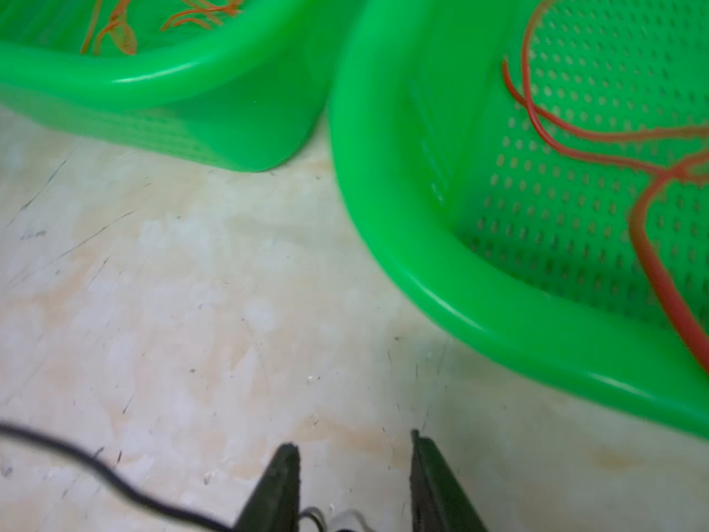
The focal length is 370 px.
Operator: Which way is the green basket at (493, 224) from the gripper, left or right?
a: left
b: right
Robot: b
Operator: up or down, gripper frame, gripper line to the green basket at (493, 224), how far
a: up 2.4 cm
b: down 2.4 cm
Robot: a
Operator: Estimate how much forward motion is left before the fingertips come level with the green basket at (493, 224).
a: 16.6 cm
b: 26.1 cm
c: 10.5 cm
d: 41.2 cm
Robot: c
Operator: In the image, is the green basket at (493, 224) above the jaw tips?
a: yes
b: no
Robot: a
